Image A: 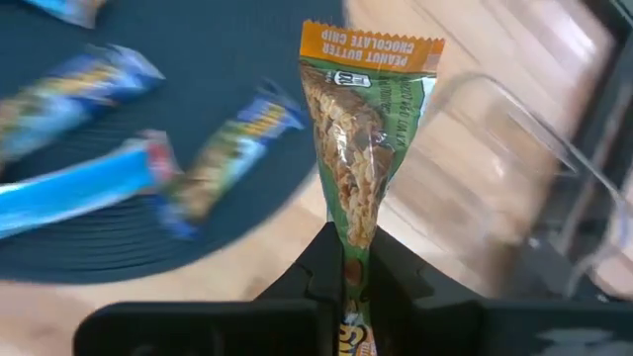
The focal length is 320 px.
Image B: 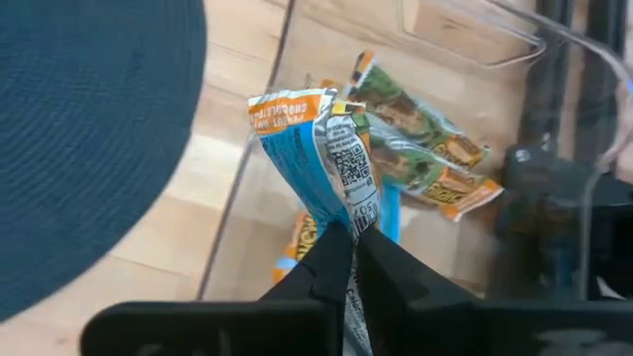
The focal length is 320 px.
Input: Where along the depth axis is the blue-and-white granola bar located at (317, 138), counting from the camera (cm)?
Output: 9.2 centimetres
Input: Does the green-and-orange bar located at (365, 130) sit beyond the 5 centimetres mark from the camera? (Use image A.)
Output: yep
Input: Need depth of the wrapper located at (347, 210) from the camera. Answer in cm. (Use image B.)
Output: 9.9 centimetres
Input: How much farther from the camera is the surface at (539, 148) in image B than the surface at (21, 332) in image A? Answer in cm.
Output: 4.4 centimetres
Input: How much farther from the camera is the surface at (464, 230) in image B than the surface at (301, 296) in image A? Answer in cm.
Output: 16.9 centimetres
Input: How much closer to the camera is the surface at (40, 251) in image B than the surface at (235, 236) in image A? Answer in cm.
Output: 5.8 centimetres
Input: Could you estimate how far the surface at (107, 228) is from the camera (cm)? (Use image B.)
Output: 18.8 centimetres
